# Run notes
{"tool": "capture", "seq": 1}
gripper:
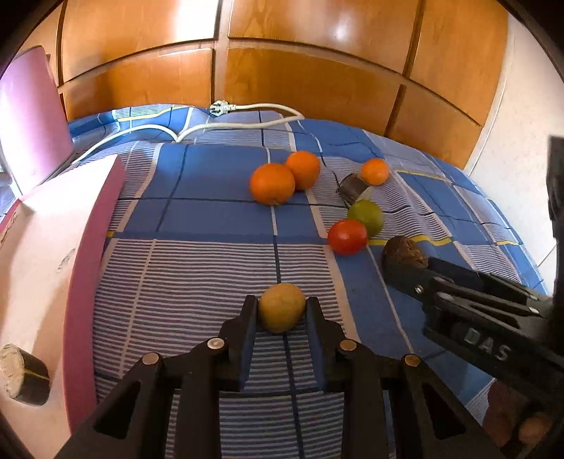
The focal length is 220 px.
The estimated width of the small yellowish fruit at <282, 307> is 2.4 centimeters.
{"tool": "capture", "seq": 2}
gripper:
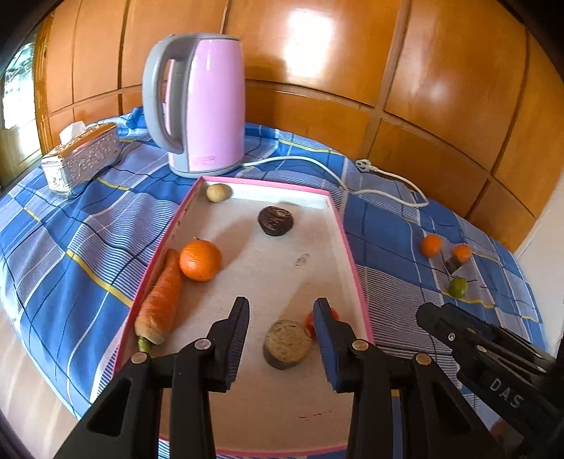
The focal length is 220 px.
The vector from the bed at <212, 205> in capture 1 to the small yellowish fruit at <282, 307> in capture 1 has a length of 11.6 centimeters.
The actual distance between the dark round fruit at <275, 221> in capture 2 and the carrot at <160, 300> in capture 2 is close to 15.0 centimeters.
